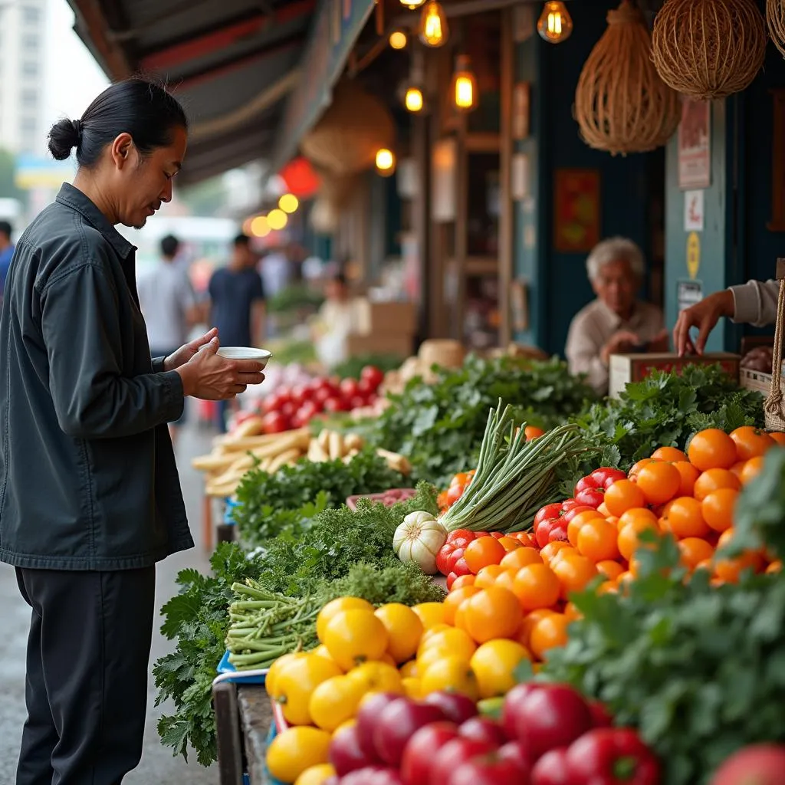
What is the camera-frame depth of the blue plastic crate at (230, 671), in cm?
237.5
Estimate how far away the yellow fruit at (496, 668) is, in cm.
197.3
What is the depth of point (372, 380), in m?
7.215
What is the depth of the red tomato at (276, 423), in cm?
629.3
